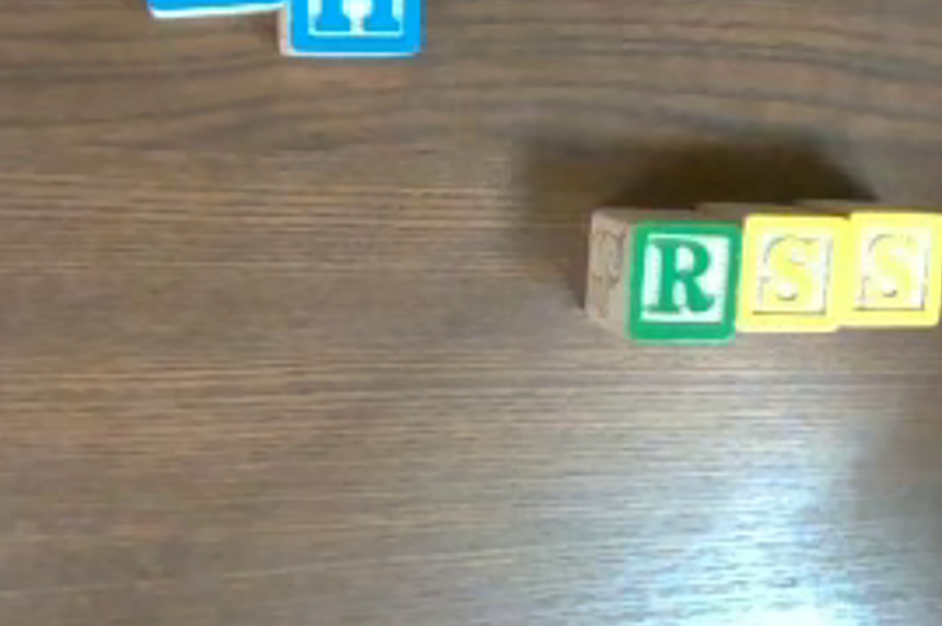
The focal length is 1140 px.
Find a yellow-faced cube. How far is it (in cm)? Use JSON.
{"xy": [887, 281], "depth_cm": 30.5}
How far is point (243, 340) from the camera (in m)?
0.290
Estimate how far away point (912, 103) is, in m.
0.339
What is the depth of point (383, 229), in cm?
29.8
